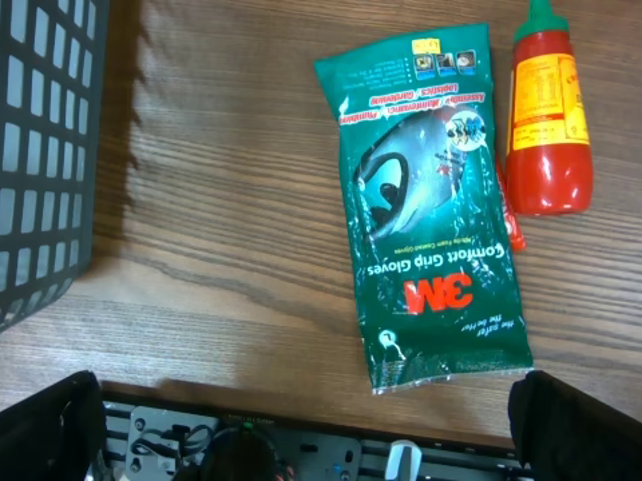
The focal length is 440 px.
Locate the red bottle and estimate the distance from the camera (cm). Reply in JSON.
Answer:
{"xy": [547, 122], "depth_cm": 32.5}

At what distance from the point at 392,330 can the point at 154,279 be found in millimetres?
215

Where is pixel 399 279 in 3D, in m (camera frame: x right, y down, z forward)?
(0.066, 0.034, 0.372)

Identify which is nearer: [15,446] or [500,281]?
[15,446]

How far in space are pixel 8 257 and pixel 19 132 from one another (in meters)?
0.073

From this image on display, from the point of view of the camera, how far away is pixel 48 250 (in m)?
0.296

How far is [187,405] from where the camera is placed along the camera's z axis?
1.283 feet

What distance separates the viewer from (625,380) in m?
0.392

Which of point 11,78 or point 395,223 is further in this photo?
point 395,223

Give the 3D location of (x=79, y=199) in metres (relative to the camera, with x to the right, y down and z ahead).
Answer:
(-0.190, -0.032, 0.337)

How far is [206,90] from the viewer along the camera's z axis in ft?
1.235

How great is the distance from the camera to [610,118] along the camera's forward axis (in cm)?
37.9

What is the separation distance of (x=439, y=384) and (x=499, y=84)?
269 mm

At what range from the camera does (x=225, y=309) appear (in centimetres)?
38.8

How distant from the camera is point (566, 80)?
327 mm

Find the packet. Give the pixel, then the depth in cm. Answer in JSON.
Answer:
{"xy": [440, 227], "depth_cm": 36.2}

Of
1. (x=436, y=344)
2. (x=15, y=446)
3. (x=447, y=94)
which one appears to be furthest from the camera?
(x=436, y=344)

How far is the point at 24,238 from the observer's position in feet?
0.870

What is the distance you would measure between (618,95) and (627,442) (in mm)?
409
